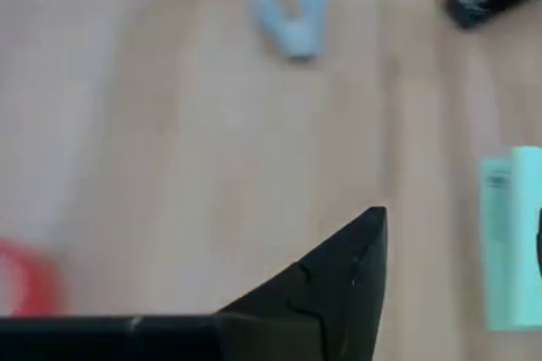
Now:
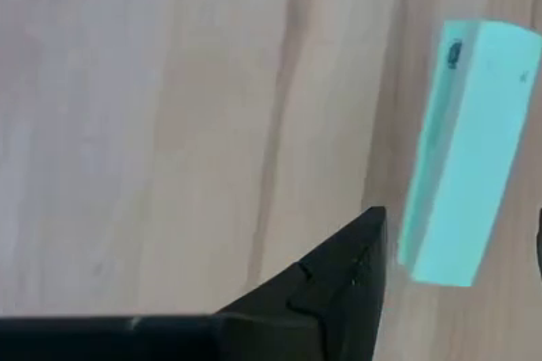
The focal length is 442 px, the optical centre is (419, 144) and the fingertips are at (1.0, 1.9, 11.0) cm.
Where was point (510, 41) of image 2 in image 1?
[533, 156]
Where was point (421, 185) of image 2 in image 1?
[495, 264]
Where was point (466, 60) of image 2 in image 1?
[510, 172]
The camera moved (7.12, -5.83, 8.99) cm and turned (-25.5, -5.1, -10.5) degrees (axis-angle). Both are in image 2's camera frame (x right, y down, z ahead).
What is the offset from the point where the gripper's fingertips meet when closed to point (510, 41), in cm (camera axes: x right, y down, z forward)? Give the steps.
Match in image 1: (533, 156)
Lens distortion: small
With the camera's turn undone = (533, 156) rotated by (25.5, 5.1, 10.5) degrees = (603, -26)
Parallax in x = 603 − 510 = 93 px
Pixels from centre = 603 − 419 = 184 px
Depth = (focal length × move right − pixels from centre × move ahead) ÷ parallax = (442 × 7.12 − 184 × 8.99) ÷ 93 = (3147.04 − 1654.16) ÷ 93 = 1492.88 ÷ 93 = 16.1 cm
Right of the camera = (x − centre x) × depth ÷ focal length = (510 − 419) × 16.1 ÷ 442 = 3.3 cm
Down from the camera = (y − centre y) × depth ÷ focal length = (41 − 144) × 16.1 ÷ 442 = -3.8 cm
Offset = (right, down, depth) − fingertips = (3.3, -3.8, 16.1) − (1.0, 1.9, 11.0) = (2.3, -5.7, 5.1) cm
If I closed now, would that point be between the fingertips? no
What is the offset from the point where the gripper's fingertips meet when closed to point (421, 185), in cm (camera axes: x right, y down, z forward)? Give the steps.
Match in image 1: (495, 264)
Lens distortion: small
With the camera's turn undone = (495, 264) rotated by (25.5, 5.1, 10.5) degrees = (529, 80)
Parallax in x = 529 − 421 = 108 px
Pixels from centre = 529 − 419 = 110 px
Depth = (focal length × move right − pixels from centre × move ahead) ÷ parallax = (442 × 7.12 − 110 × 8.99) ÷ 108 = (3147.04 − 988.9) ÷ 108 = 2158.14 ÷ 108 = 20.0 cm
Right of the camera = (x − centre x) × depth ÷ focal length = (421 − 419) × 20.0 ÷ 442 = 0.1 cm
Down from the camera = (y − centre y) × depth ÷ focal length = (185 − 144) × 20.0 ÷ 442 = 1.9 cm
Offset = (right, down, depth) − fingertips = (0.1, 1.9, 20.0) − (1.0, 1.9, 11.0) = (-0.9, 0.0, 9.0) cm
If I closed now, would that point be between the fingertips? no
